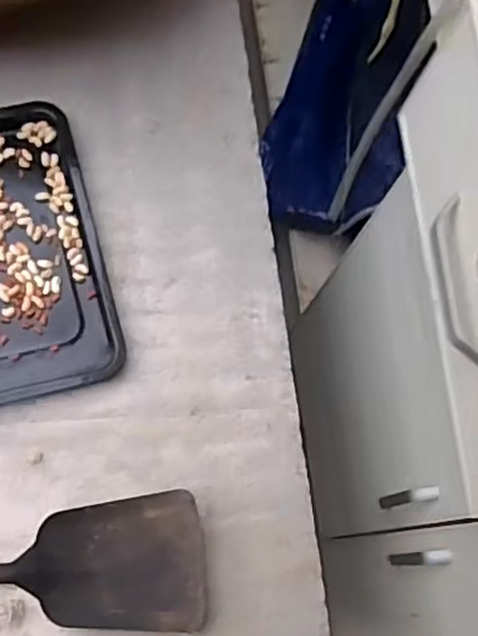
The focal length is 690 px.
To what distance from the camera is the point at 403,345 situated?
0.81 meters

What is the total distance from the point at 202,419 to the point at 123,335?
4.42 inches

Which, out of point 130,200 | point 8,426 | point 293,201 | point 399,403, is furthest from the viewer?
point 293,201

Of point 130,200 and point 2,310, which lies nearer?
point 2,310

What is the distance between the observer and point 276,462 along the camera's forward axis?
657 mm

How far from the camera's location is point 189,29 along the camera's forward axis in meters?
0.80

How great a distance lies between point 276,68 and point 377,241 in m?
0.63

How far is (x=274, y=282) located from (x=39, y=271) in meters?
0.23

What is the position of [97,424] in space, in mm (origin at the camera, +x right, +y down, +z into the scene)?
(-134, 101, 639)

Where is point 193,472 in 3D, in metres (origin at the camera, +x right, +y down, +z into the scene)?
(-0.042, 0.146, 0.635)

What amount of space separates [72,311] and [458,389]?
13.93 inches

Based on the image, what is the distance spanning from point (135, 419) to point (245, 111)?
34.1 cm

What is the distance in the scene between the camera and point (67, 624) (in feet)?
1.85

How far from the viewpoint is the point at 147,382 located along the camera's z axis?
66.5 centimetres

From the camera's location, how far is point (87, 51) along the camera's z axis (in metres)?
0.78

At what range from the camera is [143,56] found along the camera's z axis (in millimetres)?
791

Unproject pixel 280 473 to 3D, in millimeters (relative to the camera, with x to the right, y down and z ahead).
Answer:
(39, 149, 653)

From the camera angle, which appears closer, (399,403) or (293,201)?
(399,403)

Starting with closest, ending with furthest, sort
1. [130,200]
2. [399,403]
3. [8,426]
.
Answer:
[8,426]
[130,200]
[399,403]

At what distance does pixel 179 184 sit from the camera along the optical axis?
2.435 ft

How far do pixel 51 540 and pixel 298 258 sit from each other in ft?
2.60

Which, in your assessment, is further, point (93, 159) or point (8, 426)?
point (93, 159)

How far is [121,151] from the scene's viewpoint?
0.75 metres
